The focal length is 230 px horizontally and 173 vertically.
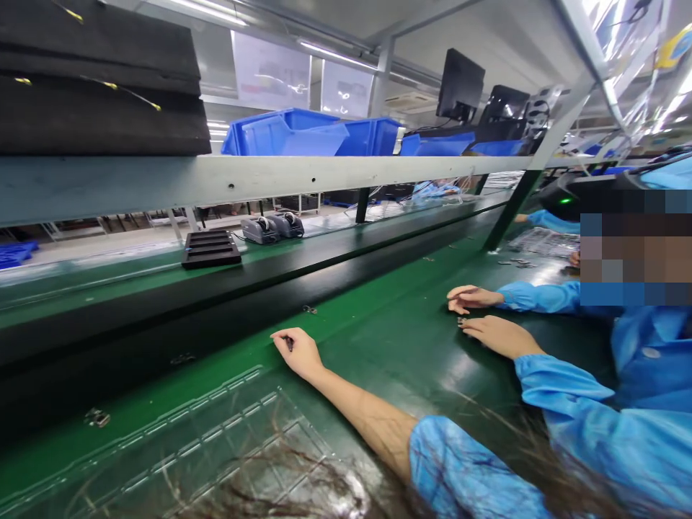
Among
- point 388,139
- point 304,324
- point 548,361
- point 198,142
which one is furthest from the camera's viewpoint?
point 388,139

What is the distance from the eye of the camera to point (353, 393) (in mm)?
351

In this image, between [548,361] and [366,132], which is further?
[366,132]

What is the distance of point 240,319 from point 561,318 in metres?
0.804

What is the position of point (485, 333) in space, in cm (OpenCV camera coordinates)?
(27.4, 20.2, 53.5)

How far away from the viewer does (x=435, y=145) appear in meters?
0.588

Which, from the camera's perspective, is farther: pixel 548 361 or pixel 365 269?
pixel 365 269

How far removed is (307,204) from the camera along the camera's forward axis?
413.7 cm

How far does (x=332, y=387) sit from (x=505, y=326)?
0.394m

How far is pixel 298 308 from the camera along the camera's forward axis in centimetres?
61.1

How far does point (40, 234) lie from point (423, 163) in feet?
17.710

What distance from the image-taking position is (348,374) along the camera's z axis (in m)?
0.417

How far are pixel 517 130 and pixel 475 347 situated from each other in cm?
111.9

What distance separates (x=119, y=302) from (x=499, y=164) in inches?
47.95

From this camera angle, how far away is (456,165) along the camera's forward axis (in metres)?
0.513

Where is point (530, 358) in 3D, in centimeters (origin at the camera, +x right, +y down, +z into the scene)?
(30.6, 22.6, 46.9)

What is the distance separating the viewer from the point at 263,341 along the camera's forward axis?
478mm

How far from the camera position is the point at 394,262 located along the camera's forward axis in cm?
100.0

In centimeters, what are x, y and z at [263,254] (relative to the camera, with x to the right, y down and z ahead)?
(-38.7, -3.1, 101.0)

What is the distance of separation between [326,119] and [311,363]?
780mm

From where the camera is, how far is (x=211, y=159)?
169 millimetres

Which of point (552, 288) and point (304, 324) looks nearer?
point (304, 324)

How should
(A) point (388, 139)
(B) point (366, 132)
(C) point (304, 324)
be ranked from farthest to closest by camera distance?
1. (A) point (388, 139)
2. (B) point (366, 132)
3. (C) point (304, 324)
